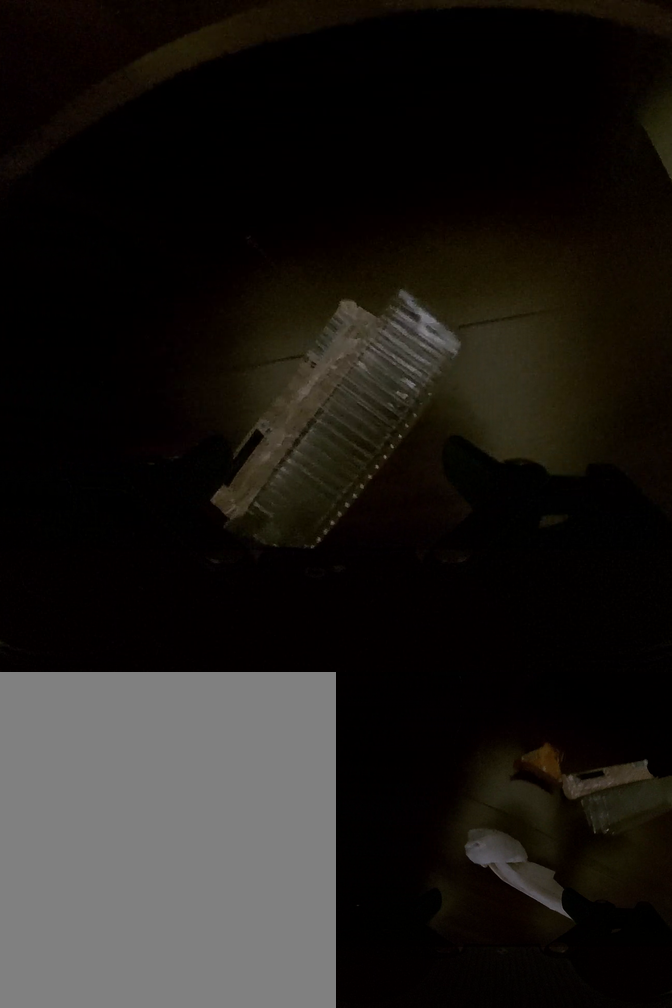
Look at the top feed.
In camera coordinates, the surface at (x=542, y=394) has a depth of 20 cm.
Measured in 3D, the distance from the surface at (x=220, y=37) to the surface at (x=457, y=259) is 19 cm.
Taking depth into account, the surface at (x=542, y=394) and the surface at (x=637, y=285) are 11 cm apart.
Straight-line distance, the surface at (x=612, y=276) to the surface at (x=562, y=319): 5 cm.
Between the surface at (x=220, y=37) and the surface at (x=574, y=218), the one that lies farther from the camera is the surface at (x=574, y=218).
The surface at (x=457, y=259) has a depth from the camera of 23 cm.
The surface at (x=562, y=319) is at a depth of 21 cm.
The range from the camera to the surface at (x=637, y=285) is 20 cm.
